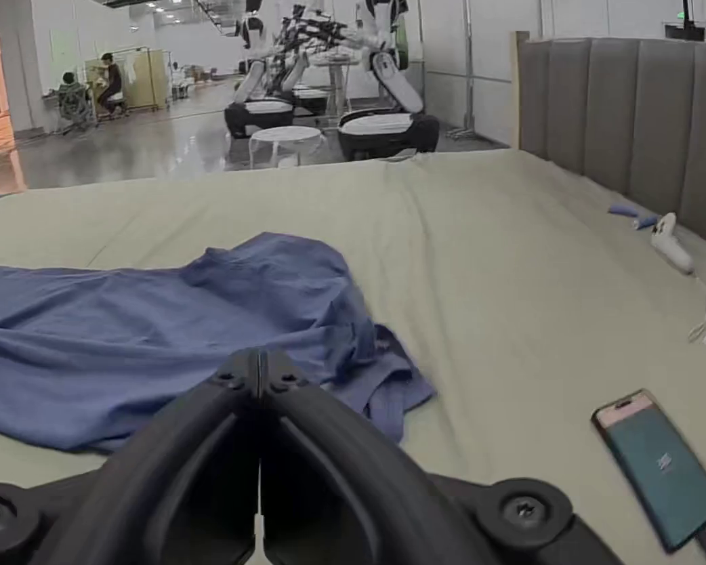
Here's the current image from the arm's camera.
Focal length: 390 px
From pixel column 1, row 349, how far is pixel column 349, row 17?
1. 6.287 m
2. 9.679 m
1

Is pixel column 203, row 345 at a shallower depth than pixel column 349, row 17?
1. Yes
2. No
1

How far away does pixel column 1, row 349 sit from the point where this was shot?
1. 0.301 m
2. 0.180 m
1

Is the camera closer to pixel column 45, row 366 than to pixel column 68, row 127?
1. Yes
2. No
1

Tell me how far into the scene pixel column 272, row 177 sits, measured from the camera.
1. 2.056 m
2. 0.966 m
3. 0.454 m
2

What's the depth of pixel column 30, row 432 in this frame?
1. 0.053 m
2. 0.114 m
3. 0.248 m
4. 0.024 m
3

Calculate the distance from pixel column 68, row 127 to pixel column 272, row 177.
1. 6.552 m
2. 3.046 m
1

